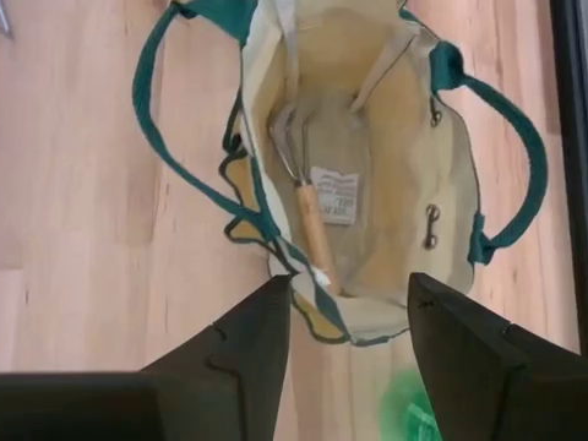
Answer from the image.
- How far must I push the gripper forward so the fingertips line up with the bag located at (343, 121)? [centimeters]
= 26.1
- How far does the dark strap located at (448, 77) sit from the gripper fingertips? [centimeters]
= 15.8
